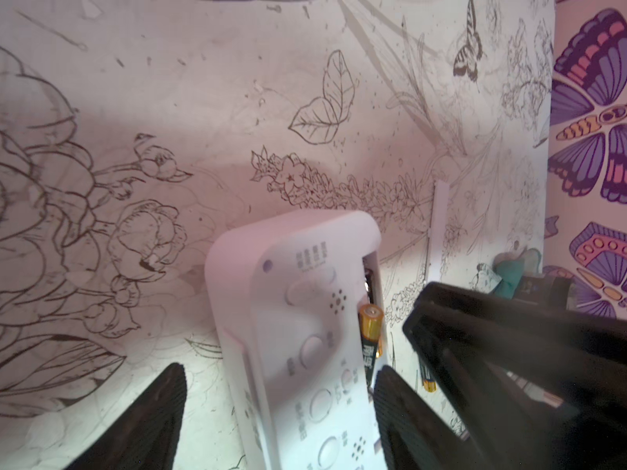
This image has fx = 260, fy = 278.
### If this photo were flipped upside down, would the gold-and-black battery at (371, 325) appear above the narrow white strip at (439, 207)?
Yes

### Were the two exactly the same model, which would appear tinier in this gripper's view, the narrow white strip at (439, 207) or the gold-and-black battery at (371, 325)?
The narrow white strip

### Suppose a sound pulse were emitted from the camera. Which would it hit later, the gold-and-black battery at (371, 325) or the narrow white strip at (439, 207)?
The narrow white strip

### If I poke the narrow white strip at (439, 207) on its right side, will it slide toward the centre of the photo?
Yes

